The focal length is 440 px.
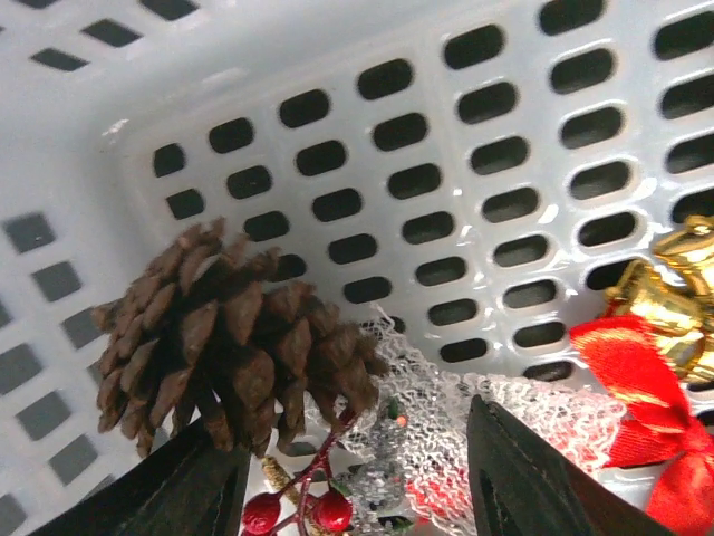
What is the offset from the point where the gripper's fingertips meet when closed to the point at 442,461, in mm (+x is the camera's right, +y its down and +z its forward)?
(19, 11, 5)

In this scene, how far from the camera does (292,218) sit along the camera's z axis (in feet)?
0.290

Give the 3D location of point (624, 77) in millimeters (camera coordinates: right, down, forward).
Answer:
(44, -32, 71)

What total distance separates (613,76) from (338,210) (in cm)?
5.2

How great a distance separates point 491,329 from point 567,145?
0.038 m

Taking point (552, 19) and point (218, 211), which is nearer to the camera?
point (552, 19)

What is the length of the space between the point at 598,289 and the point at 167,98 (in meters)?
0.089

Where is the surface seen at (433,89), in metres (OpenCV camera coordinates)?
(0.013, -0.032, 0.076)

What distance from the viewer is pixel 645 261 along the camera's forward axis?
8.1 centimetres

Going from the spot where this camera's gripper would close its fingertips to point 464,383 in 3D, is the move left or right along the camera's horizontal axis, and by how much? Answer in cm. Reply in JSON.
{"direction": "right", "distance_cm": 2.2}

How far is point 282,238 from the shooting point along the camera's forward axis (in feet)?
0.296

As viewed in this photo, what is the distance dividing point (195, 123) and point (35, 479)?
0.070 meters

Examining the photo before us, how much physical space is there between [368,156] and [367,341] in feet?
0.120

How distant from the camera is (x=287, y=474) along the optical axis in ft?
0.360

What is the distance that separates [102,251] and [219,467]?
0.166 feet

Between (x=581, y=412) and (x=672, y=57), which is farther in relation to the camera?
(x=581, y=412)

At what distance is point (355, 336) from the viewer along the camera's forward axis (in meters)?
0.084

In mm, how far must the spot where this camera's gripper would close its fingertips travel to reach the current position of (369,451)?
11

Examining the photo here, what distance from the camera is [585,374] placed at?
0.092m

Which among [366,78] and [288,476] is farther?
[288,476]

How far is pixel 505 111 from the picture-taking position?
76 millimetres

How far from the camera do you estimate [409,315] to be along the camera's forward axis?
9.2cm

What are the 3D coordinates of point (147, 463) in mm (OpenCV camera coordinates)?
(-31, 28, 64)

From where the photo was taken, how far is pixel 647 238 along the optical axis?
8.0 centimetres

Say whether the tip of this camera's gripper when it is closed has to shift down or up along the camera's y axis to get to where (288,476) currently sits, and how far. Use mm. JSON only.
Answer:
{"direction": "down", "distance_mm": 18}
